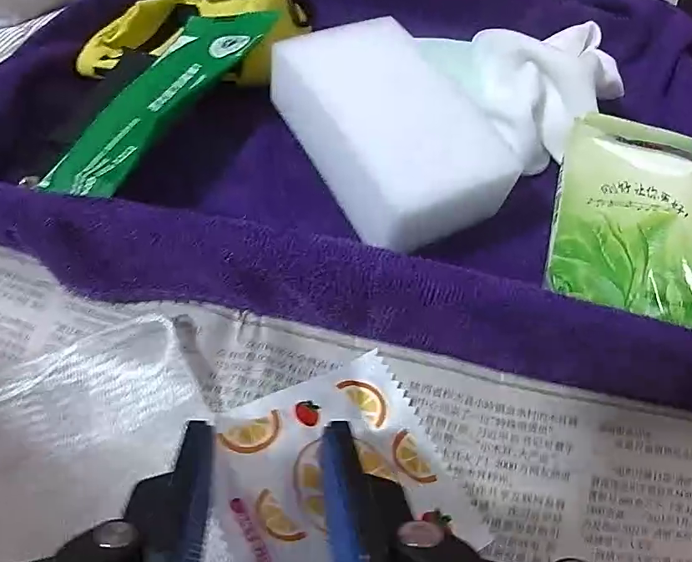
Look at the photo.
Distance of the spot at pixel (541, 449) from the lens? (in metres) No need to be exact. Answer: 0.13 m
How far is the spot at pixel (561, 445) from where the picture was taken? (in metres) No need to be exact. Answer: 0.13 m
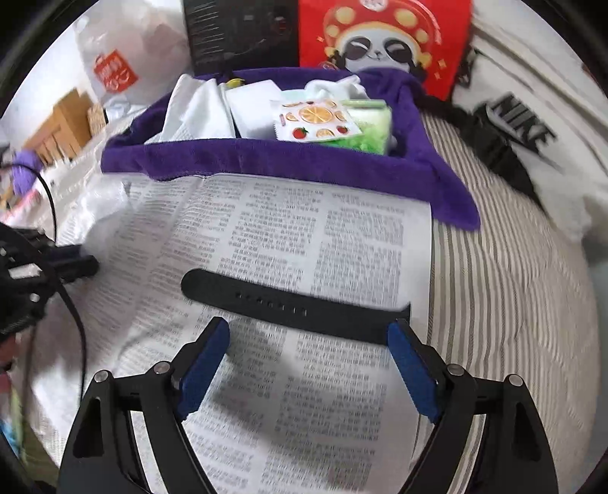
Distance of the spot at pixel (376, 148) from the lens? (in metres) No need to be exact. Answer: 0.15 m
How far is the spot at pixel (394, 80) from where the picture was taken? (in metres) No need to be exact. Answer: 0.21 m
